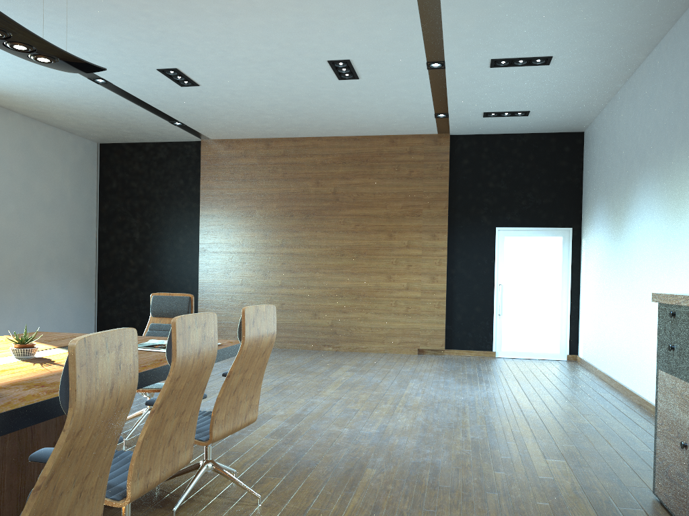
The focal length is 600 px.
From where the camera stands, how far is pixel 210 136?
1051 cm

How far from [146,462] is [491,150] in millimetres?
8693

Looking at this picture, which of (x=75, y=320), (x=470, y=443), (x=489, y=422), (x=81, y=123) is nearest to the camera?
(x=470, y=443)

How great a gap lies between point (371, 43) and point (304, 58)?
0.86 meters

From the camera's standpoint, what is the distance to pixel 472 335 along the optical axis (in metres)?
9.98

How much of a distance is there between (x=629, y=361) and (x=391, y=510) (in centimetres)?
459

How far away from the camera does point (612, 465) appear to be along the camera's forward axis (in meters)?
4.20

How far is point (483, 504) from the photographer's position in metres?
3.41

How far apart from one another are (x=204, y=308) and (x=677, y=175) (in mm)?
7849

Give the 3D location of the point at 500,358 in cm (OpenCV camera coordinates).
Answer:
(257, 120, 981)

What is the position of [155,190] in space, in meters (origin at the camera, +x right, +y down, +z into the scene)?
(-3.50, -1.76, 11.05)

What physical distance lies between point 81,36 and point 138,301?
5864mm

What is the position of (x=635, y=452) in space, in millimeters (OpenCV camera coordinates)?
(2213, 1272, 4534)

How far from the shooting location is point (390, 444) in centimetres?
461

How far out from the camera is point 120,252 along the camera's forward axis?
1120cm

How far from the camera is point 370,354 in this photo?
997 centimetres

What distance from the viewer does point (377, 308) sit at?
10179mm

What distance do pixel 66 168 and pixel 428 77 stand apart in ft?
22.0

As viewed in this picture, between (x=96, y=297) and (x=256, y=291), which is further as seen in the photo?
(x=96, y=297)

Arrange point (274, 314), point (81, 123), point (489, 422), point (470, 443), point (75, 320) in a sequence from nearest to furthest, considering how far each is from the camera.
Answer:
point (274, 314) → point (470, 443) → point (489, 422) → point (81, 123) → point (75, 320)

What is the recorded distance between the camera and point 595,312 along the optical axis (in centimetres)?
850

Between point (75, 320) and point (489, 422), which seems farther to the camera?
point (75, 320)

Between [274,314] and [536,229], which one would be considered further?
[536,229]
